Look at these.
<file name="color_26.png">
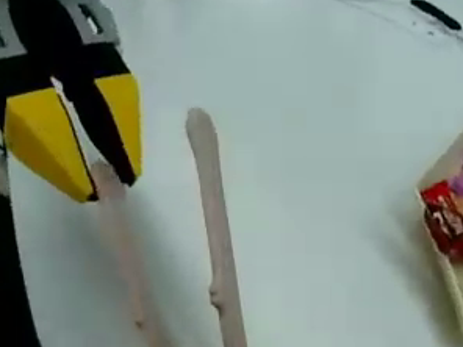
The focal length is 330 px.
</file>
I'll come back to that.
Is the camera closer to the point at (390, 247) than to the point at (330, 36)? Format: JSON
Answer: {"result": true}
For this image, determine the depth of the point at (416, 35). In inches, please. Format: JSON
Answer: {"result_in": 16.2}
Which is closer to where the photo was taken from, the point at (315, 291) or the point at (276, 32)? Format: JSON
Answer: {"result": "point at (315, 291)"}
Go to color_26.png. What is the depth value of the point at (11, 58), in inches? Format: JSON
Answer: {"result_in": 4.3}
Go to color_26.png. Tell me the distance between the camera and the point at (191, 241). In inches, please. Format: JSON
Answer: {"result_in": 9.5}
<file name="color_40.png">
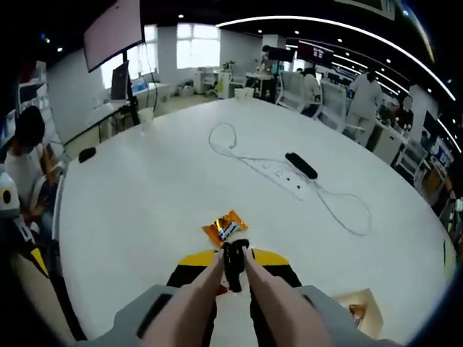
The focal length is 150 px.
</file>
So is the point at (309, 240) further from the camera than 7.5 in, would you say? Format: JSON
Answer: {"result": true}
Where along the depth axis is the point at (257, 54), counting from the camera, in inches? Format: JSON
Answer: {"result_in": 174.0}
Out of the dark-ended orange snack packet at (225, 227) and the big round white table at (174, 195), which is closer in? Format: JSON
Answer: {"result": "dark-ended orange snack packet"}
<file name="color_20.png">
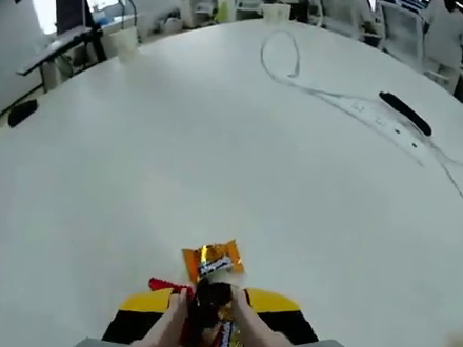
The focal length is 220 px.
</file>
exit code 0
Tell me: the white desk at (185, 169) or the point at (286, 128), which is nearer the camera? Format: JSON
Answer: {"result": "white desk at (185, 169)"}
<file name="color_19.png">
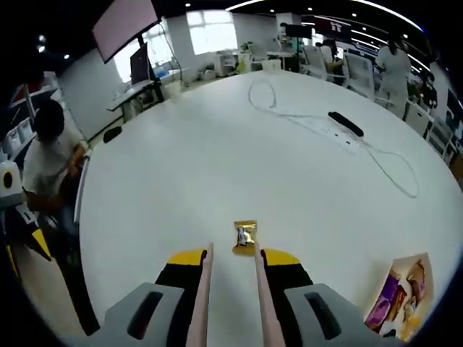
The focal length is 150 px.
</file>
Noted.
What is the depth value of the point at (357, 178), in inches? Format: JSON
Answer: {"result_in": 8.0}
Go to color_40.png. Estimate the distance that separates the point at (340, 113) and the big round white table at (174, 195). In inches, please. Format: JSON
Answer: {"result_in": 62.3}
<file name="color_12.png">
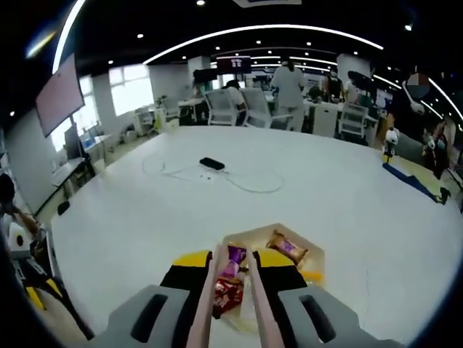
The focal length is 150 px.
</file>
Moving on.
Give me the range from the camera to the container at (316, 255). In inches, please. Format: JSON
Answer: {"result_in": 8.8}
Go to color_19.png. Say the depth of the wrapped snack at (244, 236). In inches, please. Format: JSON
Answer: {"result_in": 6.8}
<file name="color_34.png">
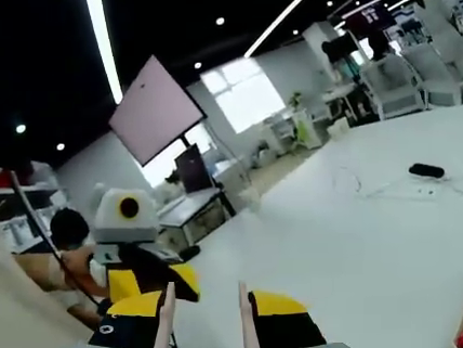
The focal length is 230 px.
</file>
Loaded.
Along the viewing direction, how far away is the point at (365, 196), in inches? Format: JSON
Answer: {"result_in": 20.9}
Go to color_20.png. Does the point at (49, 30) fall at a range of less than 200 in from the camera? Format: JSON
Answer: {"result": true}
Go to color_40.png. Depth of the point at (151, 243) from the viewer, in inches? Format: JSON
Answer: {"result_in": 9.1}
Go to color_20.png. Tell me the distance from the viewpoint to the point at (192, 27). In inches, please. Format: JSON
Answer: {"result_in": 147.9}
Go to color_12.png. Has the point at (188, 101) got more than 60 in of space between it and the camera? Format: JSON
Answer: {"result": true}
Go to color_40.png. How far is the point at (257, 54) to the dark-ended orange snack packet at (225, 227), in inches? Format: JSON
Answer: {"result_in": 257.7}
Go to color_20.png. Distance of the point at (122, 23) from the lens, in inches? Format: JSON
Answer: {"result_in": 62.2}
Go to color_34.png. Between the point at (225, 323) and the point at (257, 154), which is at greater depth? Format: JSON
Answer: {"result": "point at (257, 154)"}
